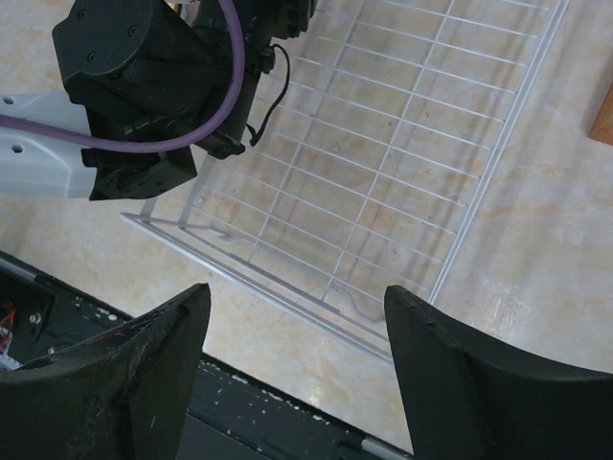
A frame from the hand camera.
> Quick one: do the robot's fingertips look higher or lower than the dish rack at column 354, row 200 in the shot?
The robot's fingertips are lower in the shot.
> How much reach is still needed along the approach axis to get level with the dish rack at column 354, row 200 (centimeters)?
20.1 centimeters in the pointing direction.
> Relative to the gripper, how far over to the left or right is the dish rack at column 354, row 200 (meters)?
From here, 0.055 meters to the right.
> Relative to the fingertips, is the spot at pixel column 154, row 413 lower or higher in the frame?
The spot at pixel column 154, row 413 is lower in the frame.
